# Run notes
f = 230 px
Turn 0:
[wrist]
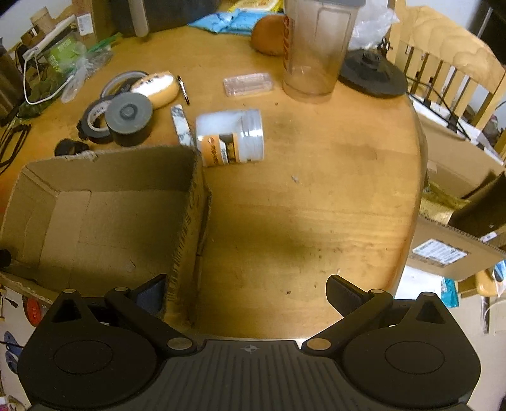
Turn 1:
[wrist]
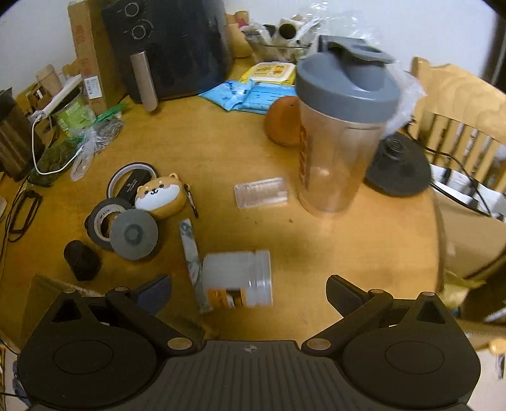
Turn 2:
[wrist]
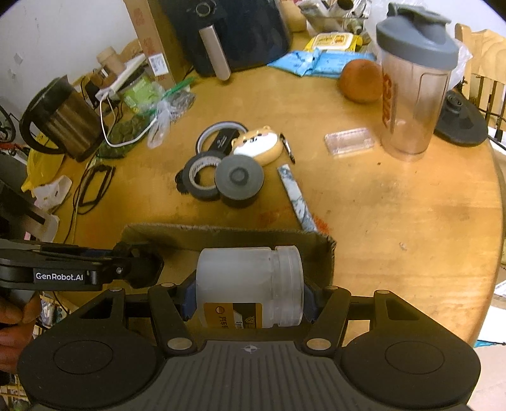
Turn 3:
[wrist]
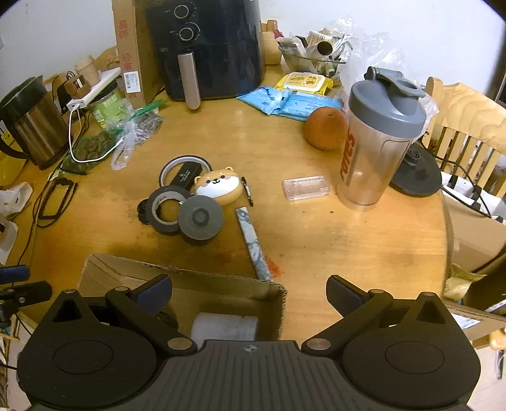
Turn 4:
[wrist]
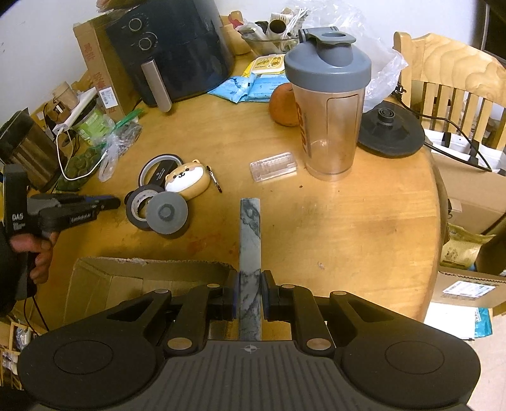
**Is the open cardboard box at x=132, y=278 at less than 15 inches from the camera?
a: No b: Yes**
b: Yes

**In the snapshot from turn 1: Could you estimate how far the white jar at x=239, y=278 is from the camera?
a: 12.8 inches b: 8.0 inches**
b: 8.0 inches

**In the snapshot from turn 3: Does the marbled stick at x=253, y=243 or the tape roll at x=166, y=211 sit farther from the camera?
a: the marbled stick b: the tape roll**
b: the tape roll

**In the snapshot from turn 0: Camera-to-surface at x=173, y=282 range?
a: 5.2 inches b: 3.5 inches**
a: 5.2 inches

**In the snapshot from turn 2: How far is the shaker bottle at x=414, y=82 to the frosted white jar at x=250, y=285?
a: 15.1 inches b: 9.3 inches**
b: 9.3 inches

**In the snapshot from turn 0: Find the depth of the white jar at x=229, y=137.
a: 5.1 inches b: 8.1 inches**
b: 8.1 inches

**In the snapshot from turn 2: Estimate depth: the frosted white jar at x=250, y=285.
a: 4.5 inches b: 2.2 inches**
a: 4.5 inches

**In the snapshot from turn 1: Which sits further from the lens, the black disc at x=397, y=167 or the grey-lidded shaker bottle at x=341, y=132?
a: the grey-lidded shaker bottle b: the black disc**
b: the black disc

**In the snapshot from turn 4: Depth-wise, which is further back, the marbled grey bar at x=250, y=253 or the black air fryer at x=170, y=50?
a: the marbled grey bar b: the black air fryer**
b: the black air fryer

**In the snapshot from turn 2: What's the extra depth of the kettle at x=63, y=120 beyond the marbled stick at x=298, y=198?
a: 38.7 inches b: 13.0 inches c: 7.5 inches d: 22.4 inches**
c: 7.5 inches

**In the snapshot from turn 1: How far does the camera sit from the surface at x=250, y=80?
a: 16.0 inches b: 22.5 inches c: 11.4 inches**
a: 16.0 inches

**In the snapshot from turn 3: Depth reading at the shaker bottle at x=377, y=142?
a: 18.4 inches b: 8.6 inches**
b: 8.6 inches

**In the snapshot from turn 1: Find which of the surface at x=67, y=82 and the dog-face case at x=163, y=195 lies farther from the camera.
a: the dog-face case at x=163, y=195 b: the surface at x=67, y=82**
b: the surface at x=67, y=82

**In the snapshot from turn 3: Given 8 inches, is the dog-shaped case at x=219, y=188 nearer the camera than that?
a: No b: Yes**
a: No

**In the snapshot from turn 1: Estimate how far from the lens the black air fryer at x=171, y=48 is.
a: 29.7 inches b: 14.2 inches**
b: 14.2 inches

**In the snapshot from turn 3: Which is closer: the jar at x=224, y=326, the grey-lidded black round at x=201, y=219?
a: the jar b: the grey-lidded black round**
a: the jar

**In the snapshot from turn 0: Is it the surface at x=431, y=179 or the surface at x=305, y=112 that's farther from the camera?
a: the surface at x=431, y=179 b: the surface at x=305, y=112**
a: the surface at x=431, y=179

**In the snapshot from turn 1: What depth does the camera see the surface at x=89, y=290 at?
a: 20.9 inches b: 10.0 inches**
b: 10.0 inches

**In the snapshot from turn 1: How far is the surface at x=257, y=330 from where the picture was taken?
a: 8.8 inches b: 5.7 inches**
a: 8.8 inches

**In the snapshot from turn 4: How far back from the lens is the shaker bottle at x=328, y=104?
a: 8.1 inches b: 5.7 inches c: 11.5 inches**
a: 8.1 inches

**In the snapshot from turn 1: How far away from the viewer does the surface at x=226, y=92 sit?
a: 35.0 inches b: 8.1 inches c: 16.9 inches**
c: 16.9 inches

